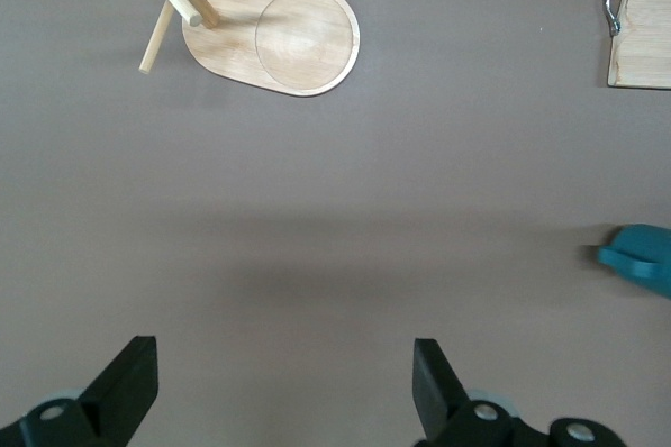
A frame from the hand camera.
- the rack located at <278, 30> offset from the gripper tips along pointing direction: 0.385 m.
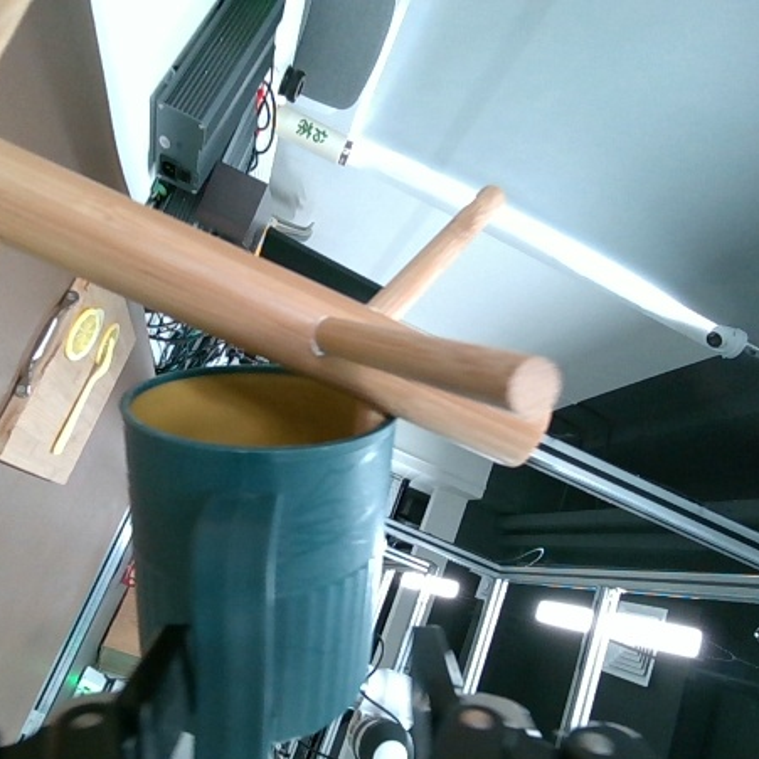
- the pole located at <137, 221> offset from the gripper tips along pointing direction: 0.008 m.
